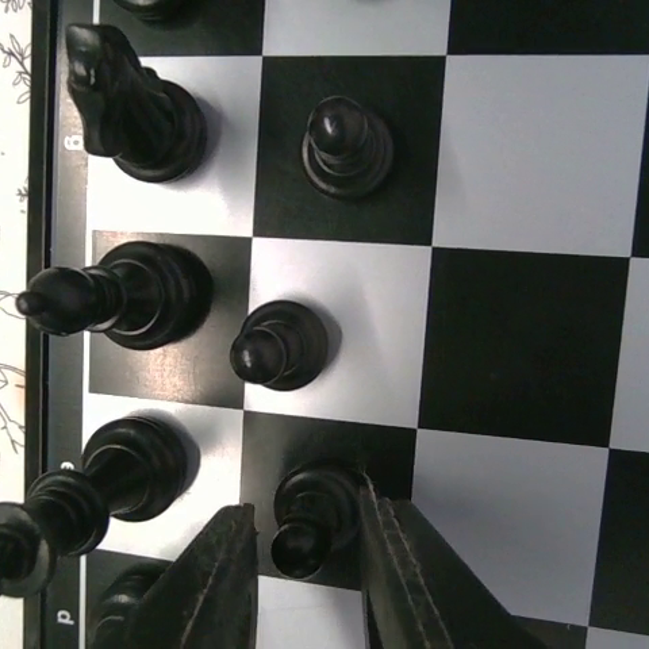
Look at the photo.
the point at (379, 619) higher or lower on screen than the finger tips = lower
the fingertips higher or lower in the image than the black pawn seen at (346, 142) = lower
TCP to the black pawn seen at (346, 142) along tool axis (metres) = 0.011
